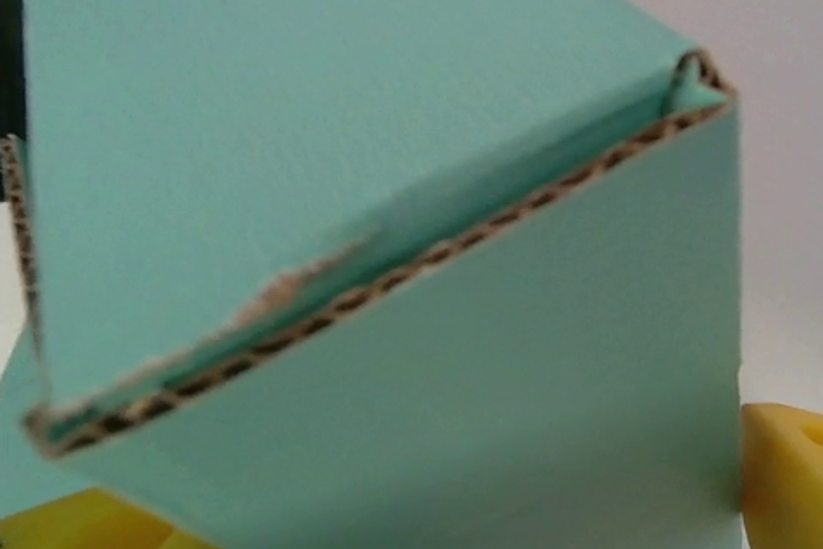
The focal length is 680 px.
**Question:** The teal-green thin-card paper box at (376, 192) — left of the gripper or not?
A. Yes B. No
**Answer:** A

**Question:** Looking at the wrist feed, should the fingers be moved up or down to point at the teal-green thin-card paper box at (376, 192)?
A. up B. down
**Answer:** A

